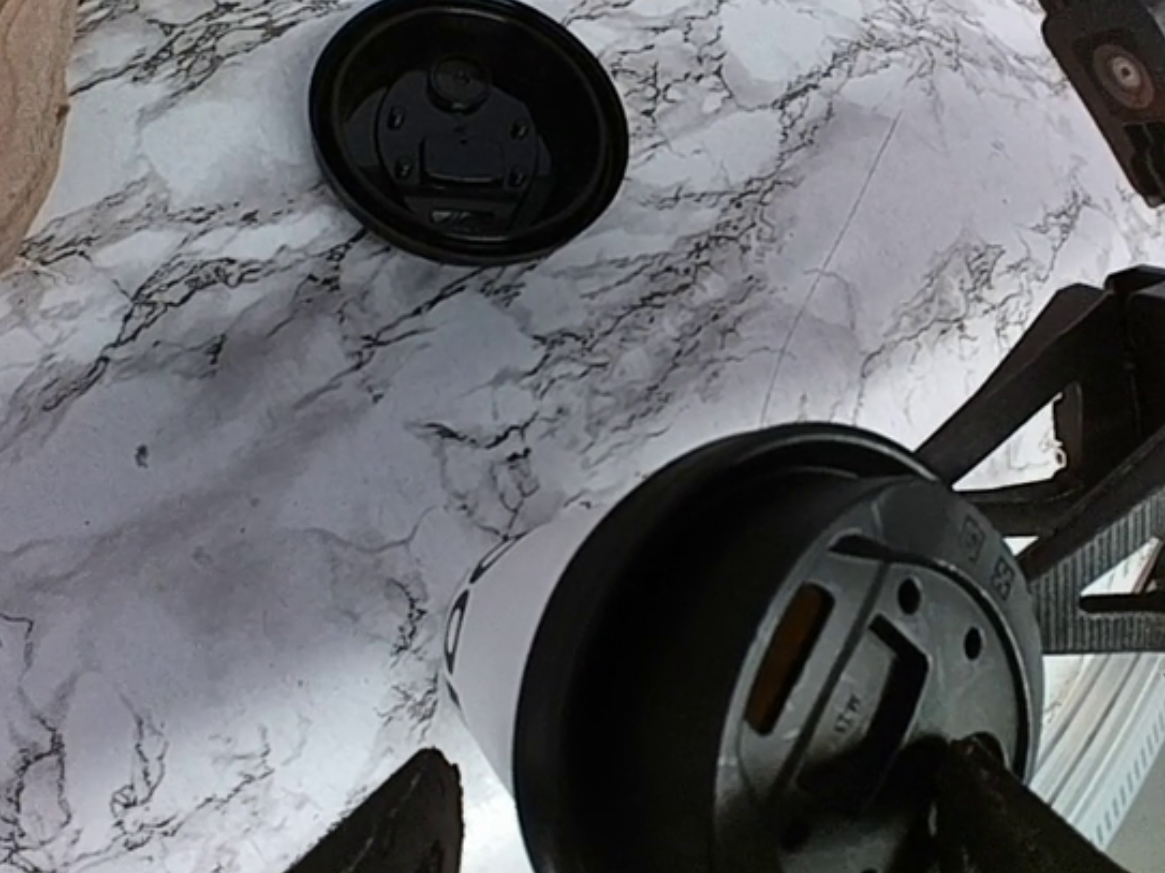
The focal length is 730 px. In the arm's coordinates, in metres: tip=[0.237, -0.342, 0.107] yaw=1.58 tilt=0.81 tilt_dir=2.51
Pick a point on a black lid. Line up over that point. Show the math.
Black lid: at (468, 123)
Spot straight below the gripper: (696, 787)
Offset right in the image ≈ -0.015 m
Offset up in the image ≈ 0.155 m
Image right, in the arm's axes = (cos(yaw), sin(yaw)) = (cos(1.58), sin(1.58)) = (-0.009, 1.000)
Image up, in the arm's axes = (-sin(yaw), cos(yaw)) = (-1.000, -0.009)
Move = offset right * image right + offset up * image up = -0.015 * (-0.009, 1.000) + 0.155 * (-1.000, -0.009) = (-0.155, -0.016) m
Goal = tip + move = (0.237, -0.342) + (-0.155, -0.016) = (0.082, -0.358) m
Length of the move = sqrt((-0.155)^2 + (-0.016)^2) = 0.156 m
Lined up before the move (within 0.02 m)? 0.156 >= 0.02, so no
